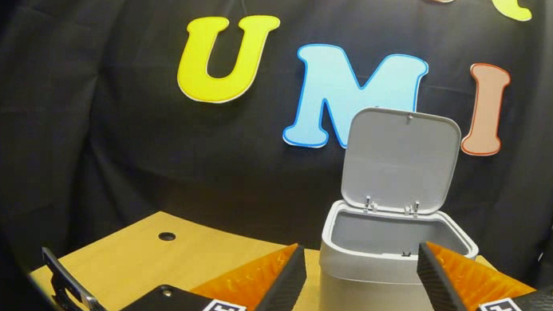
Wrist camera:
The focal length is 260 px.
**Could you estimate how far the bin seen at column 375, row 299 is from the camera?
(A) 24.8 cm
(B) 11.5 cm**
(A) 24.8 cm

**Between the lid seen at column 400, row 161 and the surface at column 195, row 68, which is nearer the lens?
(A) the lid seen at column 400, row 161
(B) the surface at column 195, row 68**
(A) the lid seen at column 400, row 161

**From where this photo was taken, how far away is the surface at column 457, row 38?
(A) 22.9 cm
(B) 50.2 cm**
(B) 50.2 cm

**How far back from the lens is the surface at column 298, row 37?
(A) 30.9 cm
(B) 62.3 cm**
(B) 62.3 cm

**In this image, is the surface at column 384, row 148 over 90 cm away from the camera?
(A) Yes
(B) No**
(B) No

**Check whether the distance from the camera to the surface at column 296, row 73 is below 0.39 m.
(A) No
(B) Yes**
(A) No

